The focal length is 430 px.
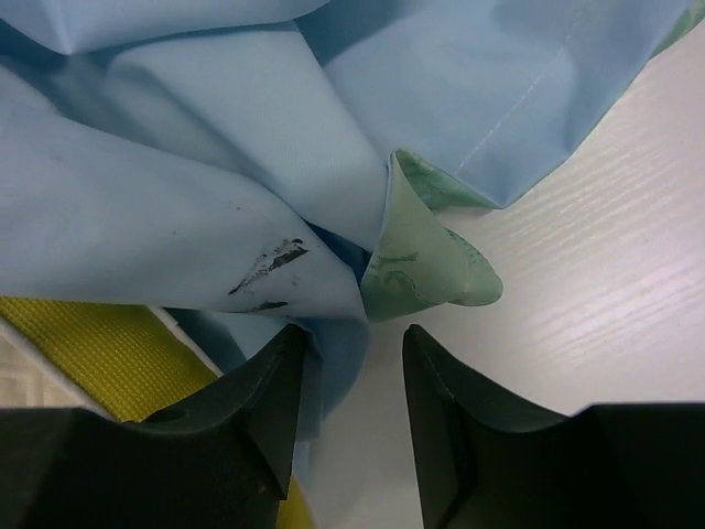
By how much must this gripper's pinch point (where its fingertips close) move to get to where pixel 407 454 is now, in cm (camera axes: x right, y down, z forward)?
(2.6, 6.0, 4.5)

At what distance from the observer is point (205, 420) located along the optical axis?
0.07 metres

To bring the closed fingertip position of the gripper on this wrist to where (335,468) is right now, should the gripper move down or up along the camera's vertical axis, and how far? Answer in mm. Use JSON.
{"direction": "down", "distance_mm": 71}

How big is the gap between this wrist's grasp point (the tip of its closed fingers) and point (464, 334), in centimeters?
5.8

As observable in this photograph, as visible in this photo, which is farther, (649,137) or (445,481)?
(649,137)

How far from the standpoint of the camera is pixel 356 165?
121 mm

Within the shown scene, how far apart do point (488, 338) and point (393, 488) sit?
0.280ft

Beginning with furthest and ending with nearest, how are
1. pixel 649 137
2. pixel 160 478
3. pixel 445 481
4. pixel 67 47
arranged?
pixel 649 137
pixel 67 47
pixel 445 481
pixel 160 478

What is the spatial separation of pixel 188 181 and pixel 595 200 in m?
0.15

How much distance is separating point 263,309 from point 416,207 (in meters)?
0.05

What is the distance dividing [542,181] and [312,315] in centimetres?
10.6

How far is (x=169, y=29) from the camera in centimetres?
11.2

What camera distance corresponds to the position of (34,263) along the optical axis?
0.09 m

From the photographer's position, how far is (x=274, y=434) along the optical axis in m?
0.09

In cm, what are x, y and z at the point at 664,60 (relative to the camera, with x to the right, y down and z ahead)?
(11.3, -7.6, 15.0)

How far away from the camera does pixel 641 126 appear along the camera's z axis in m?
0.16

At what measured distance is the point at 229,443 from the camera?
61 millimetres

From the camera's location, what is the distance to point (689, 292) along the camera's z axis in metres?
0.16

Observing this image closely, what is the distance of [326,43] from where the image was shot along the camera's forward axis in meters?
0.15

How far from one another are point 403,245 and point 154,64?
8.6cm

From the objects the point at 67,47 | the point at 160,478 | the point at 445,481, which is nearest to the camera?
the point at 160,478

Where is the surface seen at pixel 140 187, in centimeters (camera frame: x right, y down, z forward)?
(-5.0, -2.0, 10.0)

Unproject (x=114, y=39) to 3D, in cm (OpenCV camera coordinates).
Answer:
(-6.5, -6.3, 11.4)

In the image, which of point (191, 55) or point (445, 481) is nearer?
point (445, 481)

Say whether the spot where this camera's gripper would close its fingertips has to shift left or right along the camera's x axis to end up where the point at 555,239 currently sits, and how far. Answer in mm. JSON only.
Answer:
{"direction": "right", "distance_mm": 82}

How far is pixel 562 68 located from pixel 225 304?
13.9cm

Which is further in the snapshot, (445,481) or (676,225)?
(676,225)
